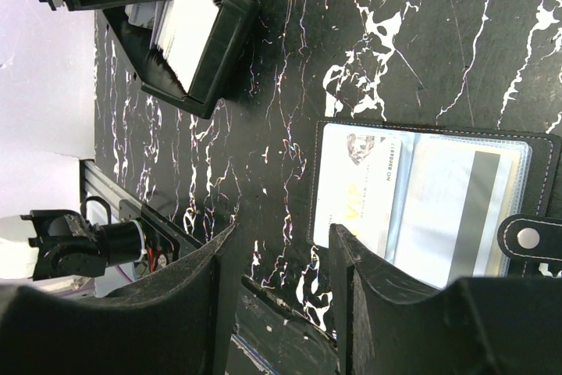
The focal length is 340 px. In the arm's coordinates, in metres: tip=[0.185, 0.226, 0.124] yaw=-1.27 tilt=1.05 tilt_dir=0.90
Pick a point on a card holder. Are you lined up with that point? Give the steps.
Card holder: at (544, 144)
Spot straight below the gripper: (398, 209)
Error right in the image ≈ 0.078 m
Error up in the image ≈ 0.040 m
Image right, in the arm's axes = (cos(yaw), sin(yaw)) = (cos(-1.27), sin(-1.27)) = (0.296, -0.955)
Image up, in the arm's axes = (-sin(yaw), cos(yaw)) = (0.955, 0.296)
Move = error right × image right + error up × image up = 0.078 × (0.296, -0.955) + 0.040 × (0.955, 0.296) = (0.061, -0.063) m
New position = tip + move = (0.185, 0.226) + (0.061, -0.063) = (0.246, 0.163) m
Distance to move = √(0.061² + (-0.063)²) = 0.088 m
Lined up (within 0.02 m)? 0.088 ≥ 0.02, so no
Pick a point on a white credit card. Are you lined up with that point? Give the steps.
White credit card: at (361, 152)
Spot straight below the gripper: (398, 209)
Error right in the image ≈ -0.028 m
Error up in the image ≈ 0.038 m
Image right, in the arm's axes = (cos(yaw), sin(yaw)) = (cos(-1.27), sin(-1.27)) = (0.296, -0.955)
Image up, in the arm's axes = (-sin(yaw), cos(yaw)) = (0.955, 0.296)
Move = error right × image right + error up × image up = -0.028 × (0.296, -0.955) + 0.038 × (0.955, 0.296) = (0.028, 0.038) m
New position = tip + move = (0.185, 0.226) + (0.028, 0.038) = (0.213, 0.264) m
Distance to move = √(0.028² + 0.038²) = 0.047 m
Lined up (within 0.02 m)? 0.047 ≥ 0.02, so no
